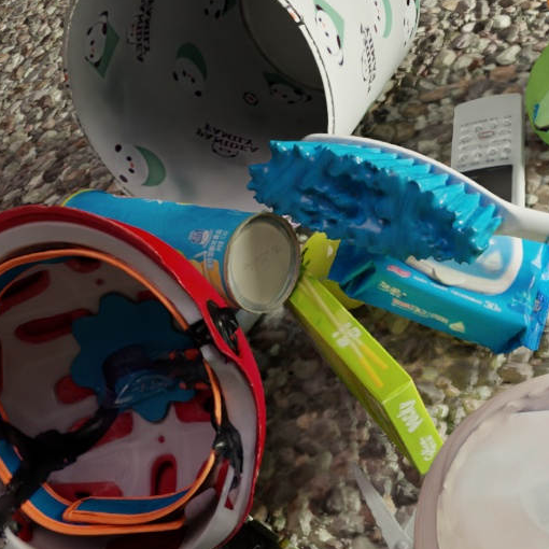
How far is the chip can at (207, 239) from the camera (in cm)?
73.1
